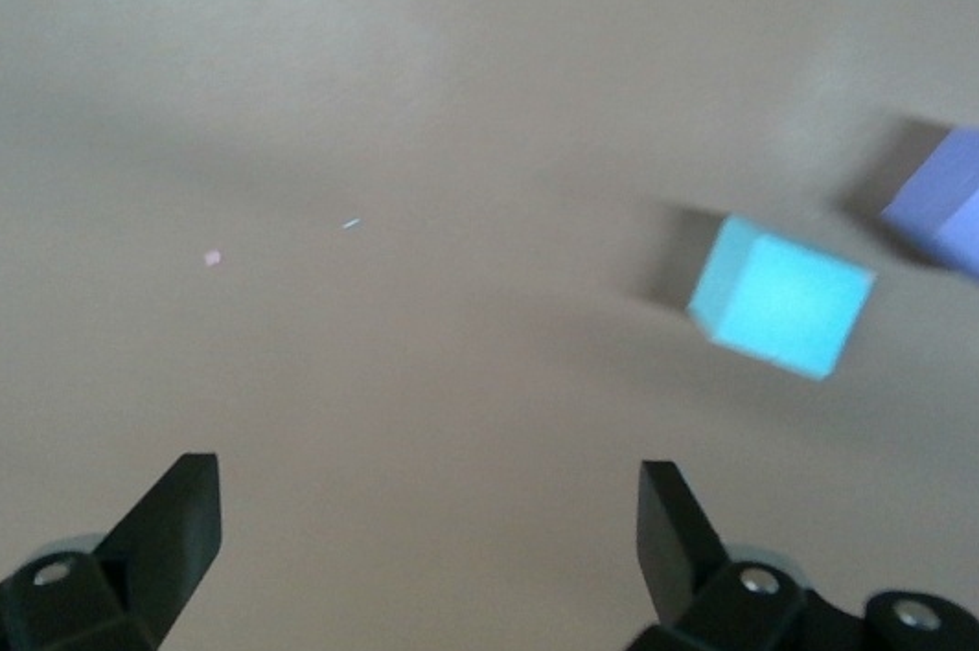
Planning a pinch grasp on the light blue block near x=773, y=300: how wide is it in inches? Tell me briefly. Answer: Looks like 3.2 inches.
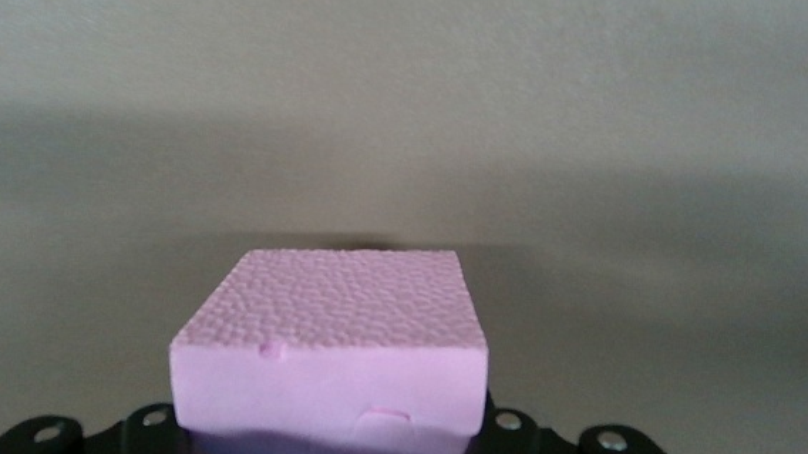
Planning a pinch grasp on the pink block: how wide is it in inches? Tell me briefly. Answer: Looks like 2.3 inches.
